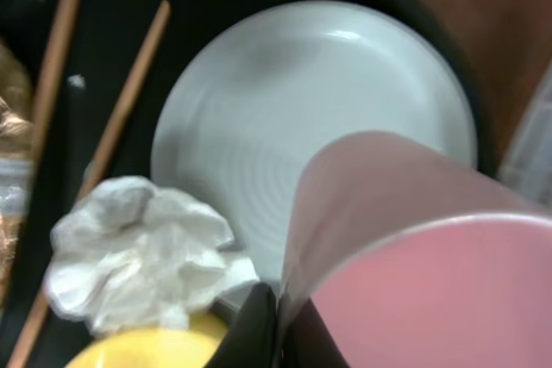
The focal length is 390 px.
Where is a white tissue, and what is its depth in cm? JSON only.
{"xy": [142, 270], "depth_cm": 18.5}
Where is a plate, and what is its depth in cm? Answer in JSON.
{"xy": [319, 73], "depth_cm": 22.1}
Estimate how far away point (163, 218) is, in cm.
18.8
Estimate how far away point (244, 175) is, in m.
0.23
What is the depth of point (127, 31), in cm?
20.7
